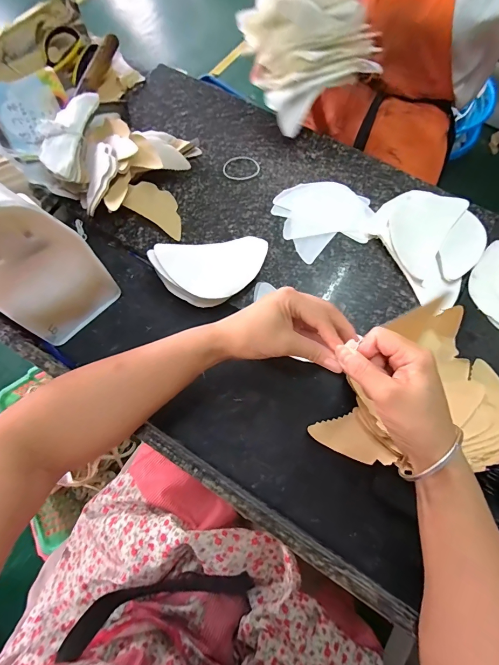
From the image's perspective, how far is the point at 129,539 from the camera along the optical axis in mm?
387

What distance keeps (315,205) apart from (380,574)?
1.563 feet

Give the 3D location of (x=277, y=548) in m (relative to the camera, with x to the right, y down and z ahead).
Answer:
(0.032, 0.243, 0.385)

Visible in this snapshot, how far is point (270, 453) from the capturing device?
1.374ft

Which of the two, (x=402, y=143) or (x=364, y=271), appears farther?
(x=402, y=143)

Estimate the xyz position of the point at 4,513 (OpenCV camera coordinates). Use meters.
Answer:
(-0.184, 0.137, 0.258)

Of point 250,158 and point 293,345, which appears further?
point 250,158

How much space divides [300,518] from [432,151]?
70.5 cm

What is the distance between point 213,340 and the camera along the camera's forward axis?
1.019 feet

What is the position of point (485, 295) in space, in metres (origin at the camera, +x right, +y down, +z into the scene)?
(0.325, -0.051, 0.471)

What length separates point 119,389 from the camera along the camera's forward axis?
0.981 feet

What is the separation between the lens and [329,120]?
0.675m

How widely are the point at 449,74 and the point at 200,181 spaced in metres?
0.460

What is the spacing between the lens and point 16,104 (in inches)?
20.14

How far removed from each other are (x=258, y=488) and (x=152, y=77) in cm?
69.7

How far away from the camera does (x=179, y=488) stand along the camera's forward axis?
0.429 meters

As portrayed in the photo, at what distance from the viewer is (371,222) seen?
502 mm

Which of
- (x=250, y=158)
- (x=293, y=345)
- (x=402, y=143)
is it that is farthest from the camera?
(x=402, y=143)

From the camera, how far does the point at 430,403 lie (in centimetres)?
25.8

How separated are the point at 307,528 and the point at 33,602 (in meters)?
0.386

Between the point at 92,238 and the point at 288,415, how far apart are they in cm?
38.2

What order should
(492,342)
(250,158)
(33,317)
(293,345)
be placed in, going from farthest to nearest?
(250,158), (492,342), (33,317), (293,345)

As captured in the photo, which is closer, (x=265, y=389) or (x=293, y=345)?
(x=293, y=345)
